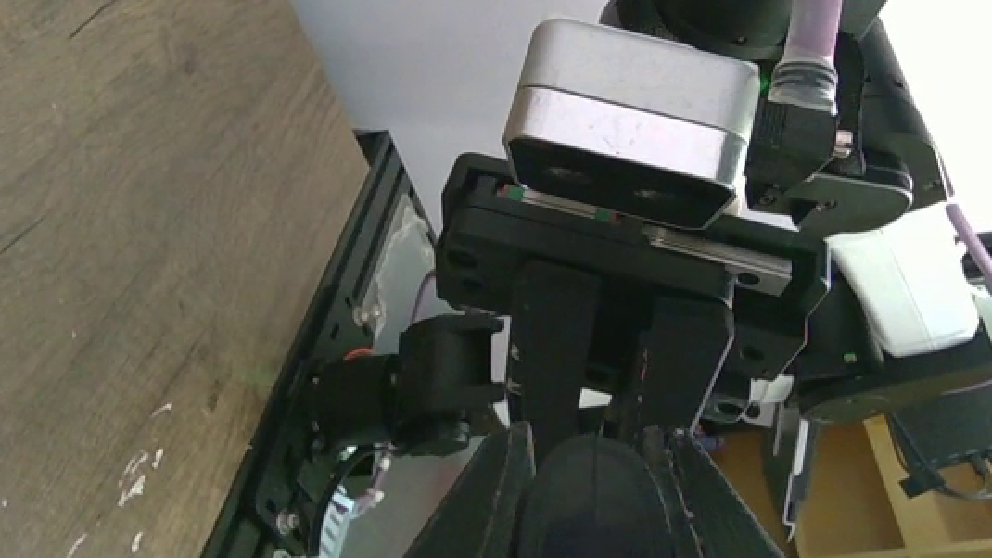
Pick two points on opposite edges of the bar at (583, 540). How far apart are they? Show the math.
Physical size ≈ 1.4 cm
Opposite edges: (518, 540), (672, 540)
Size in the image = 672 - 518 = 154 px
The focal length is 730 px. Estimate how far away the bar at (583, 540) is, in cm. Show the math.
Distance from the camera = focal length × physical size / size in the image = 730 × 1.4 / 154 = 6.6 cm
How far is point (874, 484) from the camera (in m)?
3.353
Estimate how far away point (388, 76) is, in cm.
71.6
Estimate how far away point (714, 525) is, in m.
0.067
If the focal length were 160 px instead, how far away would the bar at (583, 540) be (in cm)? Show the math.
Distance from the camera = focal length × physical size / size in the image = 160 × 1.4 / 154 = 1.5 cm
